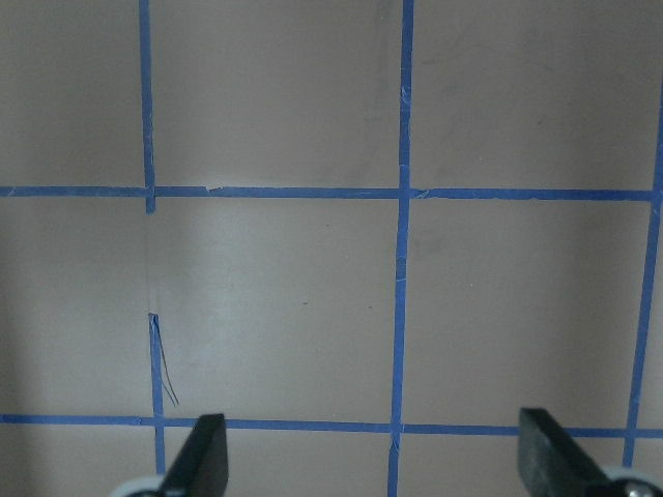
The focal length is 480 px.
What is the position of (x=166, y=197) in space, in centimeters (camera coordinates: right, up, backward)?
(-16.3, 5.0, -46.8)

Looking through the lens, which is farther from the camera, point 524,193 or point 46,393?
point 46,393

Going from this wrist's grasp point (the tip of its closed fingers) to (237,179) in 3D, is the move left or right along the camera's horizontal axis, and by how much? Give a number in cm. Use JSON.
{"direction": "left", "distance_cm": 10.4}

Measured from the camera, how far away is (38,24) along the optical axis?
44.9 centimetres

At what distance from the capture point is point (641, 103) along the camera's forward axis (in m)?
0.440

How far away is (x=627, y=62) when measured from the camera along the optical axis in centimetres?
43.5

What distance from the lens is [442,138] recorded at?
0.450 metres

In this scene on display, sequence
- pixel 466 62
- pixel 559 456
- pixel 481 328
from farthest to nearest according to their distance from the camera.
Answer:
pixel 481 328
pixel 466 62
pixel 559 456

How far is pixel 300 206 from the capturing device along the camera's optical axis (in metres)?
0.465

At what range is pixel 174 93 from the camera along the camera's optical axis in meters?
0.454

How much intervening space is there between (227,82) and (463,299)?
0.307m

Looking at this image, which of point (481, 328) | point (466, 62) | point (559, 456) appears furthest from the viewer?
point (481, 328)

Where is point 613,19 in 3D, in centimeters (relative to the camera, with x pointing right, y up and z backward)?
(25.2, 20.6, -43.0)

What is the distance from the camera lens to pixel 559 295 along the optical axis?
46.8cm

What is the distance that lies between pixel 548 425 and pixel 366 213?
0.343m

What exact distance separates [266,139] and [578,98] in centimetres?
29.0

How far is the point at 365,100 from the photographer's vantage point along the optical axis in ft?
1.470

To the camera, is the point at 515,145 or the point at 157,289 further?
the point at 157,289

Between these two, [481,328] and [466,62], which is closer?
[466,62]

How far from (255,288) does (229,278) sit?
2.8cm

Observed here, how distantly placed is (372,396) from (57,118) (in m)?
0.411

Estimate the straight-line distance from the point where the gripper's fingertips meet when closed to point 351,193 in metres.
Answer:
0.321

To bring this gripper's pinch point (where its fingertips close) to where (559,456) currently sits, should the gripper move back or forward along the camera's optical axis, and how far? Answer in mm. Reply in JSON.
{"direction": "back", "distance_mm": 42}

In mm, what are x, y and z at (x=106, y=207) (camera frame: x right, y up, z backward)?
(-223, 40, -472)

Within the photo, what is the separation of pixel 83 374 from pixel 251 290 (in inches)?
7.84

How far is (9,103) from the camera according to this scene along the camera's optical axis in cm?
46.0

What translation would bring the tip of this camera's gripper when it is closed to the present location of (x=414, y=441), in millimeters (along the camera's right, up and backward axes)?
(72, -141, -336)
